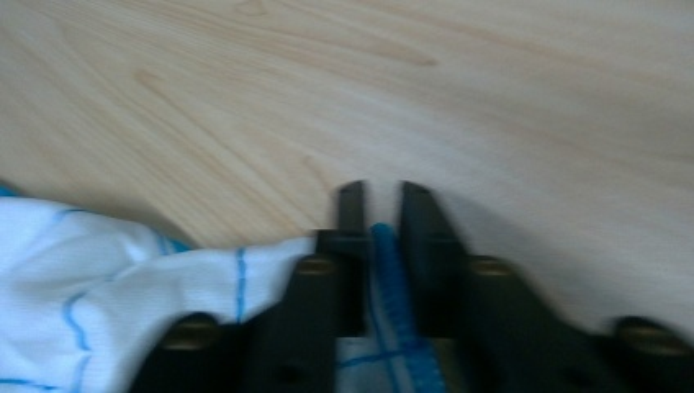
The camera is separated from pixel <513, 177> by 11.5 centimeters.
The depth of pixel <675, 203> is 10.0 centimeters.
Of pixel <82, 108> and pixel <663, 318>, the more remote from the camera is pixel <82, 108>.
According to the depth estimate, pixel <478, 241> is 11.1 centimeters from the camera.
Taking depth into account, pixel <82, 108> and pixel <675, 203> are 25.5 centimeters apart.
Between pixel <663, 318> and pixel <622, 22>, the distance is 9.8 centimeters.
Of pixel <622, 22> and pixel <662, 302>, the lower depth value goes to pixel <662, 302>.
